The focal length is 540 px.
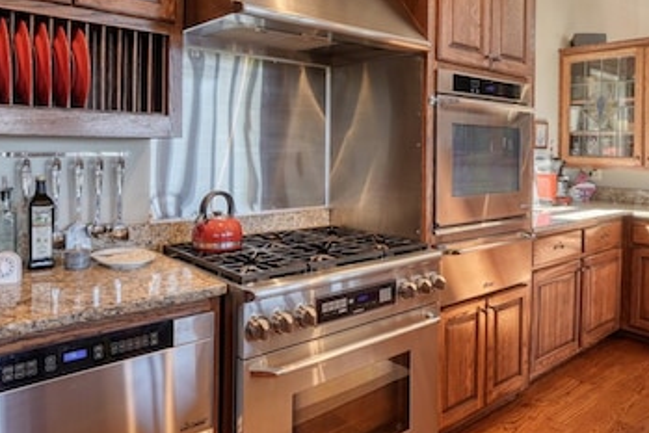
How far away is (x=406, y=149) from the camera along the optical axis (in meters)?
2.34

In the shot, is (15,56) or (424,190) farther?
(424,190)

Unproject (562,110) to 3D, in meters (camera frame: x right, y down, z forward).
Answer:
(1.93, -0.87, 4.26)

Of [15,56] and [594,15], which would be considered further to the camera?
[594,15]

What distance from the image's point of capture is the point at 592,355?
11.8ft

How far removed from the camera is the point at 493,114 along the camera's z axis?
2.54 m

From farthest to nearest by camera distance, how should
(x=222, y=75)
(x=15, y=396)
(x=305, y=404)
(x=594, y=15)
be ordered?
(x=594, y=15) > (x=222, y=75) > (x=305, y=404) > (x=15, y=396)

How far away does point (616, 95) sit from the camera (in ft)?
13.2

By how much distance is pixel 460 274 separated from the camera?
2421mm

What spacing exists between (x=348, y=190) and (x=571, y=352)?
5.90ft

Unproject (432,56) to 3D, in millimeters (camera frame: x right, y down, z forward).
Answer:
(463, -690, 2225)

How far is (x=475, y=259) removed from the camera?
8.13 feet

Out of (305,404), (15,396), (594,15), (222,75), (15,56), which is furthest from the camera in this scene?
(594,15)

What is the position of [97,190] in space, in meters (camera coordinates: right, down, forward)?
(-0.84, -0.11, 2.00)

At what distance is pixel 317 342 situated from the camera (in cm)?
185

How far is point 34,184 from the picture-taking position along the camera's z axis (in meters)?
1.86

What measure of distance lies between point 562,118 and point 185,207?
10.9 ft

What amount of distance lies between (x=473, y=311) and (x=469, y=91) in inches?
39.5

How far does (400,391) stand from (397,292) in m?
0.41

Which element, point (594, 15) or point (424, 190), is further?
point (594, 15)

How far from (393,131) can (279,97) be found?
548 millimetres

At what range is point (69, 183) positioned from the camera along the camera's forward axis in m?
1.95

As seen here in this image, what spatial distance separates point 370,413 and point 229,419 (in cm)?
61
